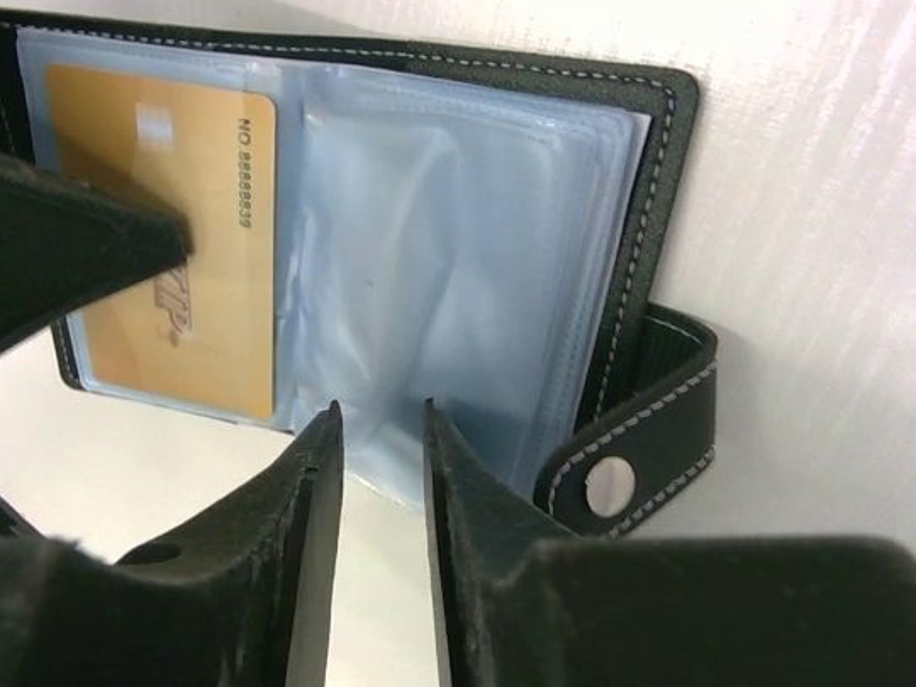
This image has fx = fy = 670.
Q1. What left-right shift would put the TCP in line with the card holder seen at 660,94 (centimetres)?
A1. right by 4.8 cm

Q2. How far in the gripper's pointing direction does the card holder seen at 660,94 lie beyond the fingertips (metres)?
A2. about 0.022 m

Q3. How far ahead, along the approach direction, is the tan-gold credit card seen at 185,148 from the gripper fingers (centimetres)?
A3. about 4.9 cm

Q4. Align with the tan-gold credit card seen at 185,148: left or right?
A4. left

